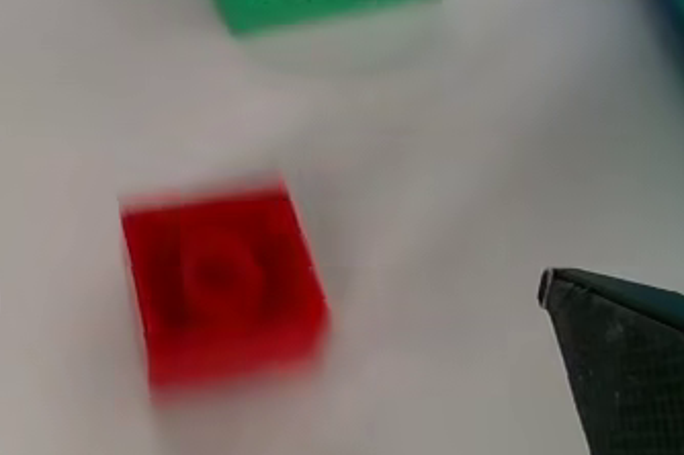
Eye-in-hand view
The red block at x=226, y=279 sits 14.7 cm from the camera.
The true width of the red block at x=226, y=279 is 3.2 cm.
